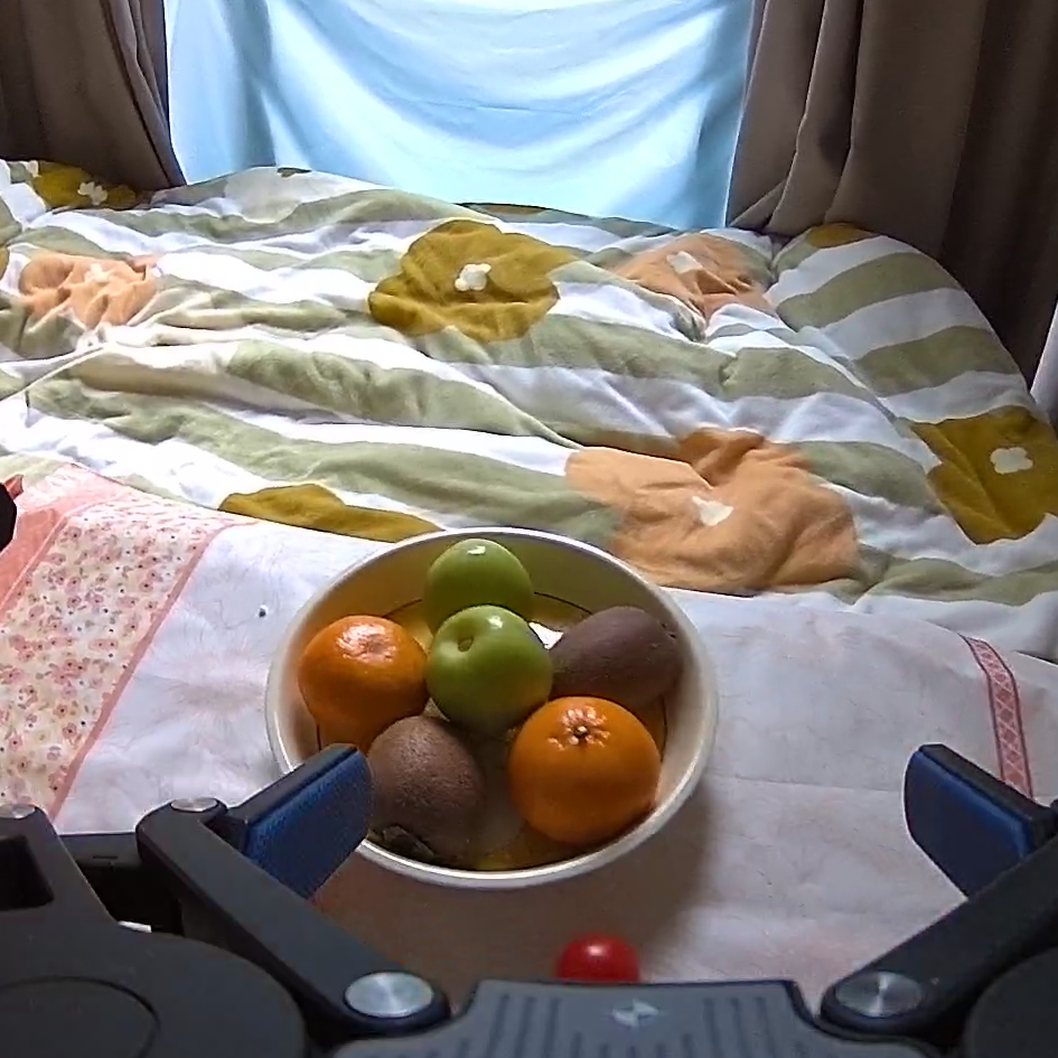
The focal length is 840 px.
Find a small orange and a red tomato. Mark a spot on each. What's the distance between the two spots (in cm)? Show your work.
Small orange: at (584, 764), depth ≈ 31.4 cm
Red tomato: at (597, 955), depth ≈ 28.3 cm
Offset across the image ≈ 6.8 cm
Depth offset = 31.4 - 28.3 = 3.1 cm
Straight-line distance = sqrt(offset across the image^2 + depth offset^2) = sqrt(6.8^2 + 3.1^2) = 7.5 cm
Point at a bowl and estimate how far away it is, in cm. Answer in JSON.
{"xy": [578, 581], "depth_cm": 43.1}
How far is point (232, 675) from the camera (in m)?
0.383
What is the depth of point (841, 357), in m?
1.068
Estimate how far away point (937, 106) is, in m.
1.065
